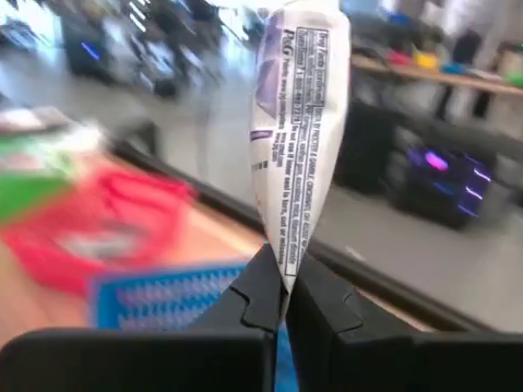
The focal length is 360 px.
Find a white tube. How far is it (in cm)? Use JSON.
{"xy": [300, 98], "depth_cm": 9.3}
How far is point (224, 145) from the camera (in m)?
3.09
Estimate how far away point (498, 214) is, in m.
2.23
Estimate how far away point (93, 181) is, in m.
0.39
